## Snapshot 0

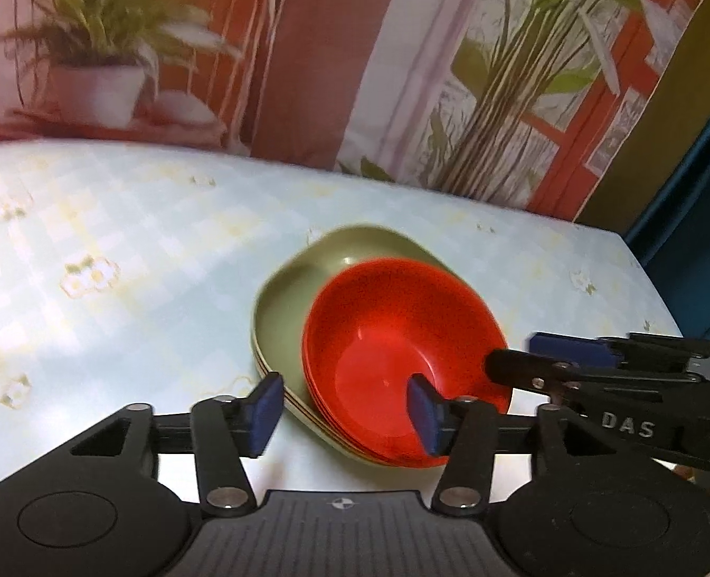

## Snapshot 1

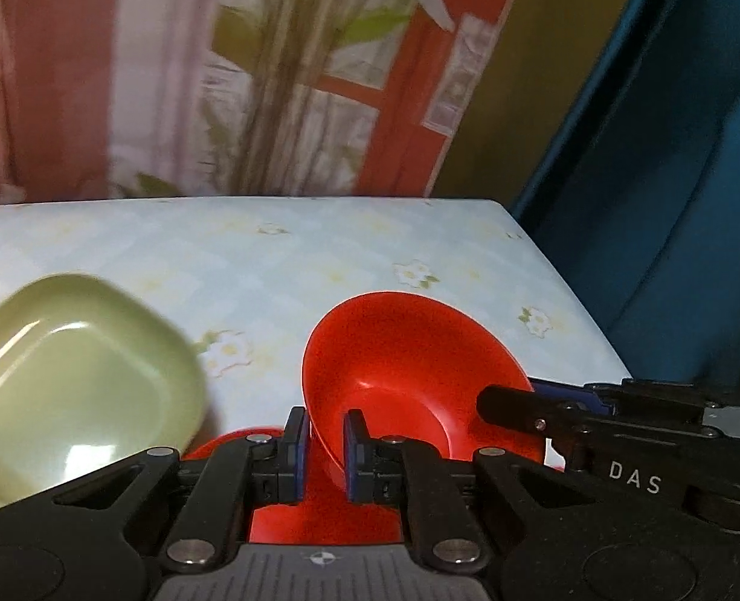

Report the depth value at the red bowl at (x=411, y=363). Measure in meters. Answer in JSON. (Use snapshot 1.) {"value_m": 0.228}
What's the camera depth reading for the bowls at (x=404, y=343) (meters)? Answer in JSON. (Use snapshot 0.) {"value_m": 0.230}
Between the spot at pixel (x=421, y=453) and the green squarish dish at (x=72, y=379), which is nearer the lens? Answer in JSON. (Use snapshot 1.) {"value": "spot at pixel (x=421, y=453)"}
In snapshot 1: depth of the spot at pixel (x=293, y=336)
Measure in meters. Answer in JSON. {"value_m": 0.334}
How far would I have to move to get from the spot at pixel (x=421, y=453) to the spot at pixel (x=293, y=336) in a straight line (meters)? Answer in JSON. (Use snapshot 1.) {"value_m": 0.244}
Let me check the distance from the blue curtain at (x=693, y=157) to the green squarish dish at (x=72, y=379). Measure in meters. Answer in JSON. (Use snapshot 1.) {"value_m": 0.576}
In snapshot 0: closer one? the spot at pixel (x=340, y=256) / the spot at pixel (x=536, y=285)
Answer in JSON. {"value": "spot at pixel (x=340, y=256)"}
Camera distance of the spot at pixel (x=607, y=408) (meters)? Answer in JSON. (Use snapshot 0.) {"value_m": 0.125}
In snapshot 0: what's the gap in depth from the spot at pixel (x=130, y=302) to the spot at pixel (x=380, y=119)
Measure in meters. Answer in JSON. {"value_m": 0.215}
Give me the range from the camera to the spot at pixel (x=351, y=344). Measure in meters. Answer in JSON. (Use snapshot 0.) {"value_m": 0.218}
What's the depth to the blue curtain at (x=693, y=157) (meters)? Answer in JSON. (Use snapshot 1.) {"value_m": 0.364}
